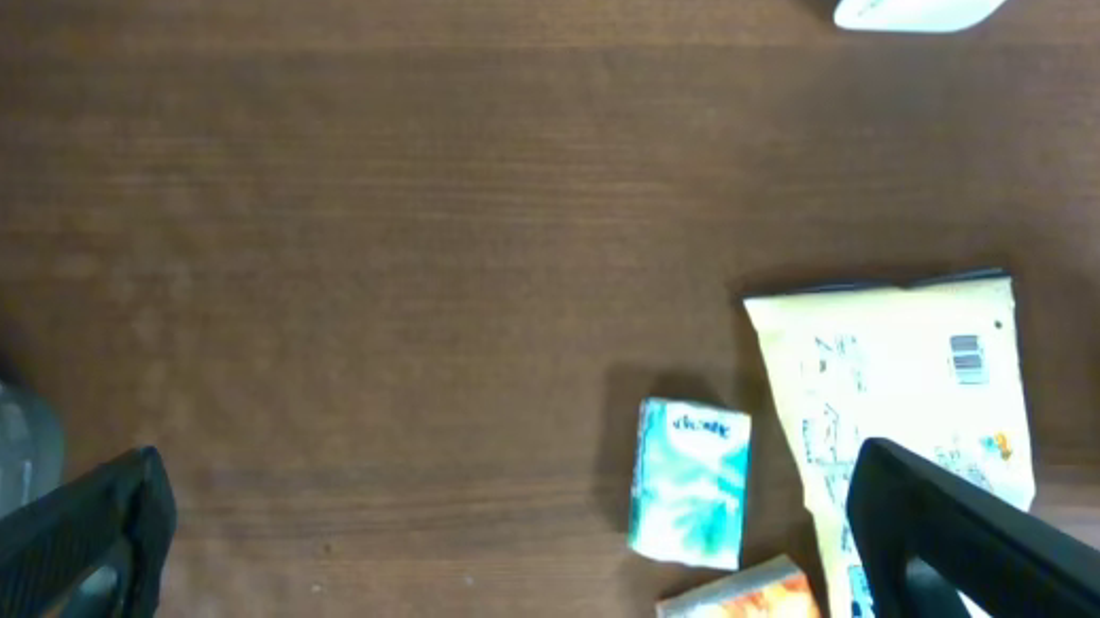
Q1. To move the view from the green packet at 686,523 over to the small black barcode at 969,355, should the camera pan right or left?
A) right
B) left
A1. A

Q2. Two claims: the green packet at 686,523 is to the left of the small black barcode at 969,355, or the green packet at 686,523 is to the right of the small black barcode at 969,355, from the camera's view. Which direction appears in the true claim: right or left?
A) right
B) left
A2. B

